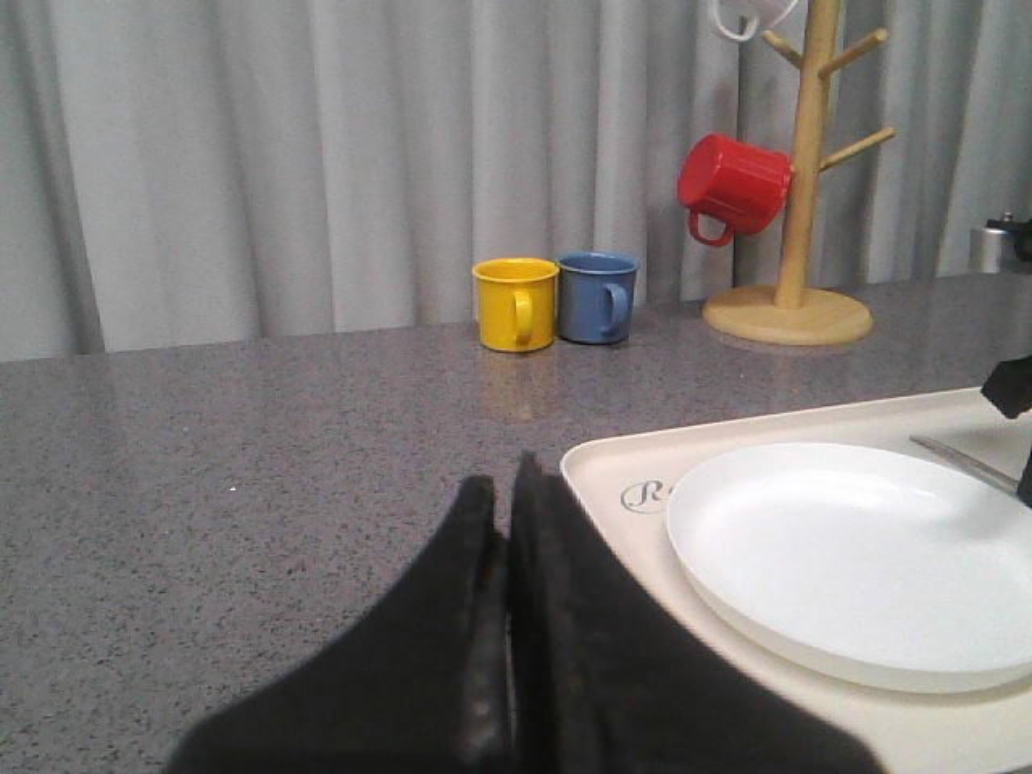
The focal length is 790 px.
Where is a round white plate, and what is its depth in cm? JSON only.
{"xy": [873, 565], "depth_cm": 39.2}
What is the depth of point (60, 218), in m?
0.685
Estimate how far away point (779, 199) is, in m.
0.671
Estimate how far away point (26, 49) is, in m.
0.636
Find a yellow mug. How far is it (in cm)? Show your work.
Pixel: (513, 286)
Edge pixels: (479, 303), (555, 303)
Size in pixels = 555 - 479 = 76 px
Real size ≈ 6.7 cm
Depth = focal length * real size / size in pixels = 790 * 6.7 / 76 = 69.6 cm
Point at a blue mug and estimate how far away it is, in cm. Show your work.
Pixel: (597, 281)
Edge pixels: (560, 297), (632, 297)
Size in pixels = 632 - 560 = 72 px
Real size ≈ 6.7 cm
Depth = focal length * real size / size in pixels = 790 * 6.7 / 72 = 73.5 cm
